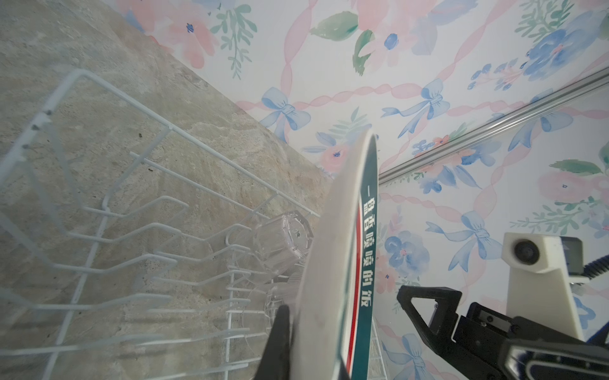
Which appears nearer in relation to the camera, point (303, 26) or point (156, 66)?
point (156, 66)

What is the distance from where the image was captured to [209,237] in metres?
0.301

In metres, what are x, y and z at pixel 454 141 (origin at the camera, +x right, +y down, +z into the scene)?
(0.536, -0.176, 0.738)

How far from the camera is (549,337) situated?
165mm

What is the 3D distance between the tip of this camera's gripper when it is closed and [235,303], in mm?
244

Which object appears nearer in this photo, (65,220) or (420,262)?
(65,220)

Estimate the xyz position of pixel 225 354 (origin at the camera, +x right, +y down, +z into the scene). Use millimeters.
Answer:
(-93, 186, 265)

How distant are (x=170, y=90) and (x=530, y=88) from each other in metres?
0.905

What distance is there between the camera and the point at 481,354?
203mm

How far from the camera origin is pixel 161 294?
23.0 centimetres

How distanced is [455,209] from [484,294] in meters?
0.243

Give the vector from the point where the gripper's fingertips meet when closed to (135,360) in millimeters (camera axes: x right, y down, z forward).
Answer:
(-152, 93, 103)

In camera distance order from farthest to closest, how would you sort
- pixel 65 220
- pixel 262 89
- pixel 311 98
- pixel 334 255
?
pixel 311 98 > pixel 262 89 > pixel 65 220 > pixel 334 255

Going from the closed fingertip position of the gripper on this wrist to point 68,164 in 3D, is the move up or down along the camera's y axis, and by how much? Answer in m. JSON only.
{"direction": "up", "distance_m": 0.080}

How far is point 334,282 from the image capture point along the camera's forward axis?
0.073 m

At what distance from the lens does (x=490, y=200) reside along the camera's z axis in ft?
2.166

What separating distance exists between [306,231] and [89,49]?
0.356 meters

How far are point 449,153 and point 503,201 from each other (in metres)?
0.209

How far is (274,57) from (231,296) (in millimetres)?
409

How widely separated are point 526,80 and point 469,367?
73.5 centimetres

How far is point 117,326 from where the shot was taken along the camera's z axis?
196 millimetres

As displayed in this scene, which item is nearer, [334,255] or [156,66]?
[334,255]

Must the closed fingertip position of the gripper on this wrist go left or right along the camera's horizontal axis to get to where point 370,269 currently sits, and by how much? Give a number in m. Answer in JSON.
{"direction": "right", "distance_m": 0.047}

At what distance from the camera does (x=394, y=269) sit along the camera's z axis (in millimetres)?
764

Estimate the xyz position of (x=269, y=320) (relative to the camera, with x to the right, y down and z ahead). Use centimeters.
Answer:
(-4.7, 18.5, 33.6)

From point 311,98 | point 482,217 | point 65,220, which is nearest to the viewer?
point 65,220

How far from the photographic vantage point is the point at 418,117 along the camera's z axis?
631 millimetres
